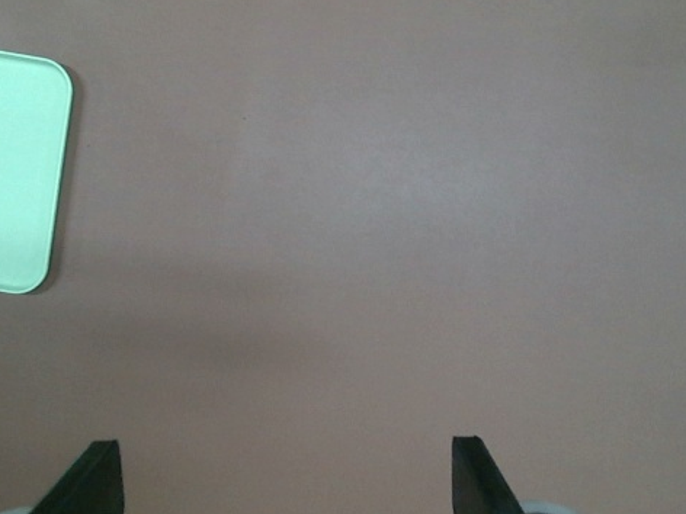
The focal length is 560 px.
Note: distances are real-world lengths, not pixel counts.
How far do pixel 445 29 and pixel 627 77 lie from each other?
214 mm

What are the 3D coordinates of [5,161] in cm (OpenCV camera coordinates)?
(-38.0, -10.7, 61.3)

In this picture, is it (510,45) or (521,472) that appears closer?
(510,45)

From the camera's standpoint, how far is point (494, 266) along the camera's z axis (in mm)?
650

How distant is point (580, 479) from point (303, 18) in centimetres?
62.4

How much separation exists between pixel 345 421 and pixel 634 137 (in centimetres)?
46.5

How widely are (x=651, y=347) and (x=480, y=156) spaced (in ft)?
0.991

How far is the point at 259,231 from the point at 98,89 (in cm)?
24.0

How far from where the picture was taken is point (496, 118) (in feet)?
2.086

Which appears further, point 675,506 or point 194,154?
point 675,506

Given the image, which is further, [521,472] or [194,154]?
[521,472]

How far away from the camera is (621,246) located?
65.5 cm

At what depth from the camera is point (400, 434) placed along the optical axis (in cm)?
66.1

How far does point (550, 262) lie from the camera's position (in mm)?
652

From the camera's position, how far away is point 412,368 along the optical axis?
65.5cm

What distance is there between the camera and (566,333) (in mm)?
660

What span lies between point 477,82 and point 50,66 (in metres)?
0.478

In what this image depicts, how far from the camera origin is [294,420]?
0.654 metres

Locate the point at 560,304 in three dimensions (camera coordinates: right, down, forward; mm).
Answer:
(250, 54, 657)

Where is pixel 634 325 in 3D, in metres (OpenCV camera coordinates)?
(0.338, 0.080, 0.663)

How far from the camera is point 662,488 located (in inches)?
26.83
